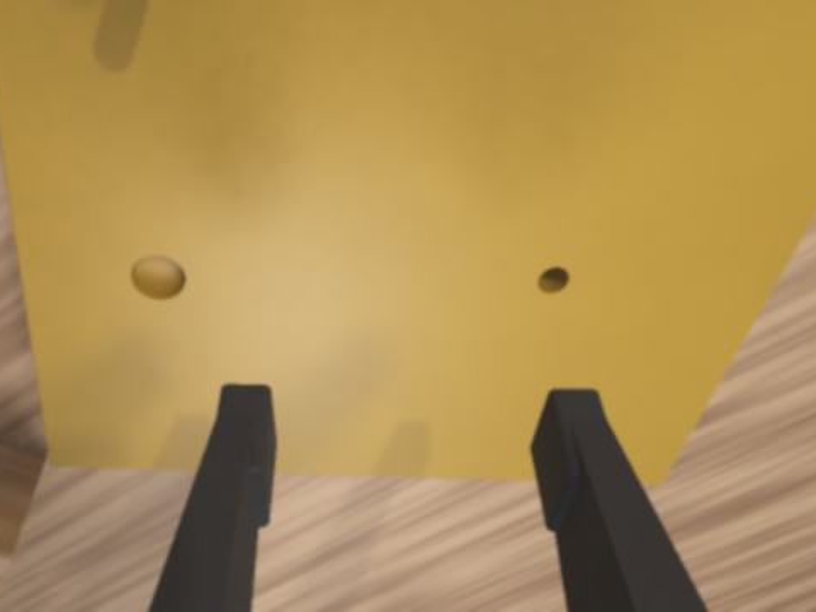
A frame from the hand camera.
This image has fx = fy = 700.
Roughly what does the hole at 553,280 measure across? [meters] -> 0.007 meters
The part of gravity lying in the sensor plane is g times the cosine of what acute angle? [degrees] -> 53°
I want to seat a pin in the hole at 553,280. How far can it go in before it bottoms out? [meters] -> 0.007 meters
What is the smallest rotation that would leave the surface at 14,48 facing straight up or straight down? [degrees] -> 0°
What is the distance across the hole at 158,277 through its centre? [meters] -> 0.012 meters
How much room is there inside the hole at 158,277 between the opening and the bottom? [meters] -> 0.005 meters
